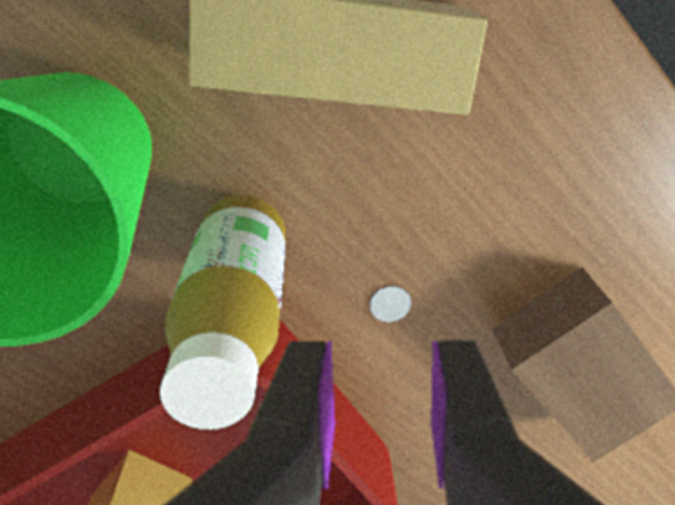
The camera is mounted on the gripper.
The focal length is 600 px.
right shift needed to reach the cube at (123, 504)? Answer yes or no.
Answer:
no
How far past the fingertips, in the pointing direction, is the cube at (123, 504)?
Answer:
0.172 metres
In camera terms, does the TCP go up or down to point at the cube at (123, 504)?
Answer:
down
